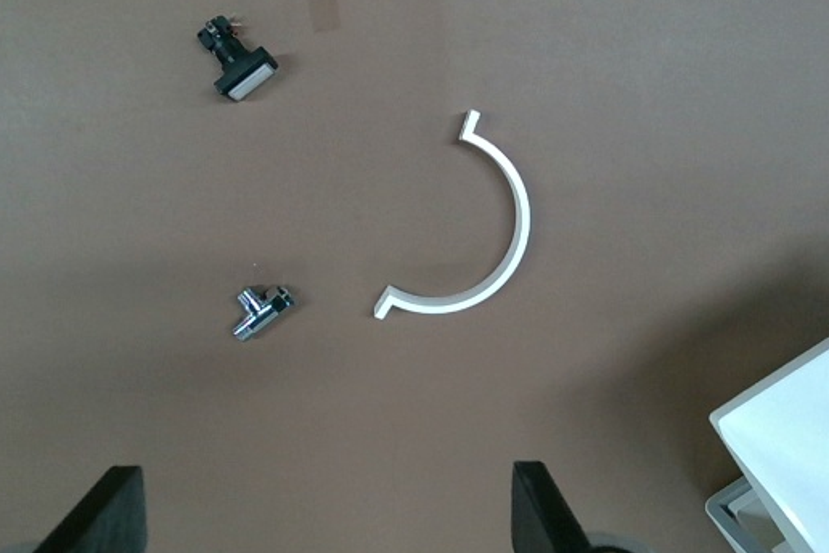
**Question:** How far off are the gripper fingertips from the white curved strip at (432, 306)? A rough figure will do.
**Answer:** 38 centimeters

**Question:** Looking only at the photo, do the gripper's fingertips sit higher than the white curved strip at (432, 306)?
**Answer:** no

